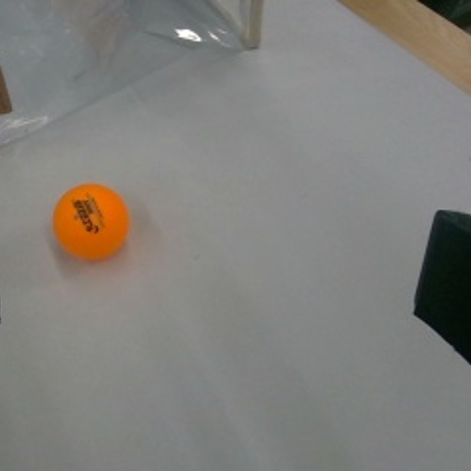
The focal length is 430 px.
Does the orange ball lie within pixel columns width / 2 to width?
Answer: no
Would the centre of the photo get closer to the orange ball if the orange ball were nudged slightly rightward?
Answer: yes
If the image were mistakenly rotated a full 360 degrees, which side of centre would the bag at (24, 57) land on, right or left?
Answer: left
